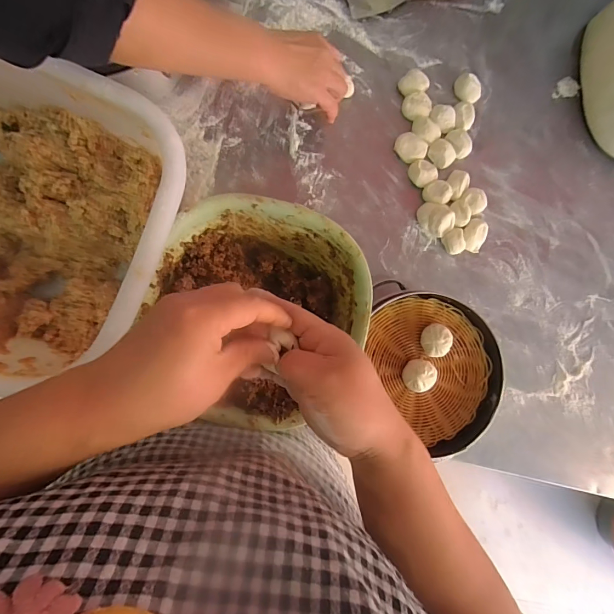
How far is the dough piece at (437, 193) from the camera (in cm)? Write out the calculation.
Edges: (421, 192), (452, 192)
Actual span ≈ 4.3 cm
Span in the image = 452 - 421 = 31 px
Focal length ≈ 360 px
Distance = focal length × actual span / span in the image = 360 × 4.3 / 31 = 49.9 cm
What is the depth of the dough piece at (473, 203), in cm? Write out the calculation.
Edges: (468, 188), (483, 211)
Actual span ≈ 3.9 cm
Span in the image = √((483 - 468)² + (211 - 188)²) = 27 px
Distance = focal length × actual span / span in the image = 360 × 3.9 / 27 = 52.0 cm
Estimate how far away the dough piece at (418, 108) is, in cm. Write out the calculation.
Edges: (401, 106), (432, 106)
Actual span ≈ 4.3 cm
Span in the image = 432 - 401 = 31 px
Distance = focal length × actual span / span in the image = 360 × 4.3 / 31 = 49.9 cm
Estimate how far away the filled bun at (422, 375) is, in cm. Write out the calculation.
Edges: (401, 375), (437, 375)
Actual span ≈ 4.2 cm
Span in the image = 437 - 401 = 36 px
Distance = focal length × actual span / span in the image = 360 × 4.2 / 36 = 42.0 cm
